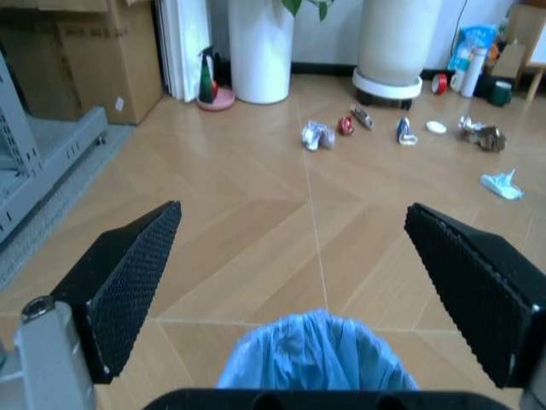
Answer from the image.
Query: please estimate depth for point x=362, y=114
Answer in feet.
Result: 5 feet
Query: Which is the more distant of point x=404, y=134 and point x=450, y=362?
Result: point x=404, y=134
Query: As seen in the photo, which lies farther from the camera: point x=90, y=88 or point x=292, y=97?
Result: point x=292, y=97
Query: please estimate depth for point x=182, y=195
Answer in feet.
Result: 3 feet
Query: Tell me the distance between the camera and point x=369, y=108. Answer in feet.
Result: 5 feet
